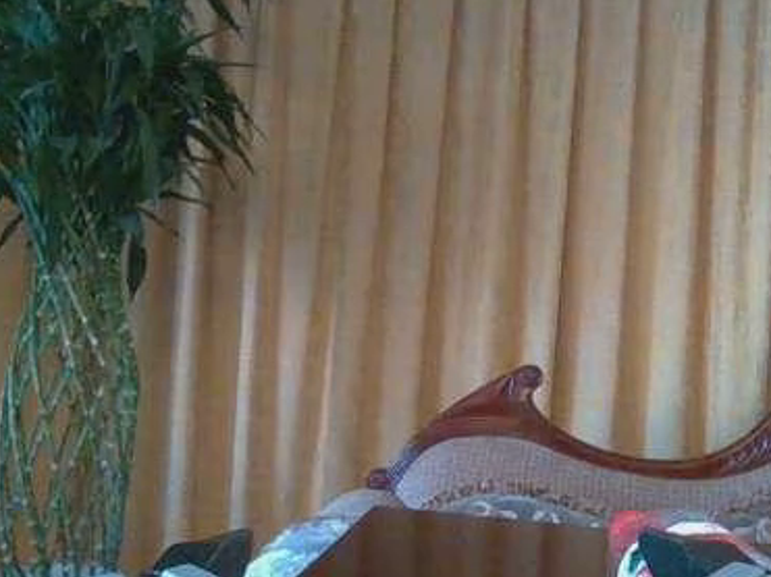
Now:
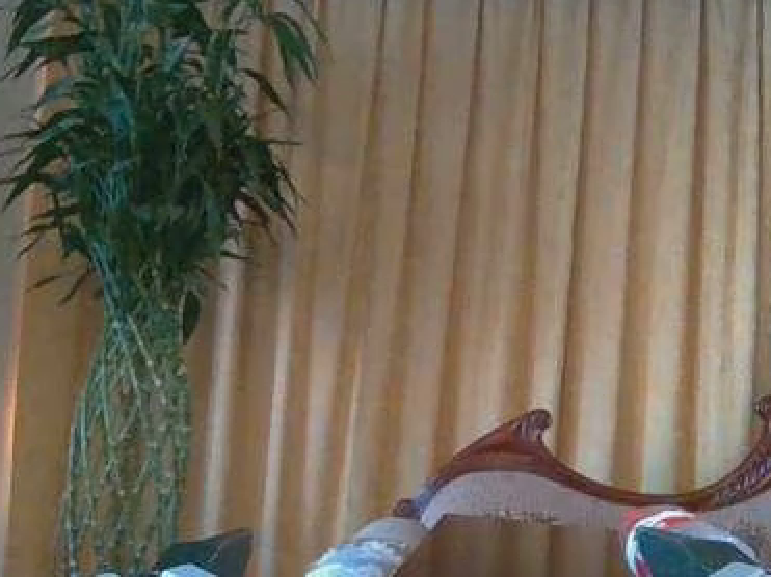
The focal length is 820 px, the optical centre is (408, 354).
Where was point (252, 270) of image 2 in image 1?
[214, 218]
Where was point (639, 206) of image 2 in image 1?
[642, 137]
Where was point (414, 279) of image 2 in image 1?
[392, 223]
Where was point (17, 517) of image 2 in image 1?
out of view
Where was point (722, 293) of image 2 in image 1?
[735, 233]
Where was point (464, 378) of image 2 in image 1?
[449, 333]
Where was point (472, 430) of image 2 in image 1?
[458, 390]
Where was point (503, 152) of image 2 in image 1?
[490, 78]
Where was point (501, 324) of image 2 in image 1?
[489, 272]
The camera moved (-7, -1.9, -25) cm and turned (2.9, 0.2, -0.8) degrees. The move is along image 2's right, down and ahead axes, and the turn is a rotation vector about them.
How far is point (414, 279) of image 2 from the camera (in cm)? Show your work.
Same point in image 1: (392, 223)
Lens distortion: small
Corrected for the turn = (392, 223) rotated by (-2.9, -0.2, 0.8) degrees = (391, 265)
Disparity in x = 391 - 414 = -23 px
Pixels from centre = 391 - 408 = -17 px
Depth = (focal length × move right - pixels from centre × move ahead) / disparity = (820 × (-7) - (-17) × (-25)) / (-23) = (-5740 - 425) / (-23) = -6165 / (-23) = 268.0 cm
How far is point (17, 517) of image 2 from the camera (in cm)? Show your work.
Same point in image 1: out of view, so can't triangulate
Depth ≈ 279.1 cm
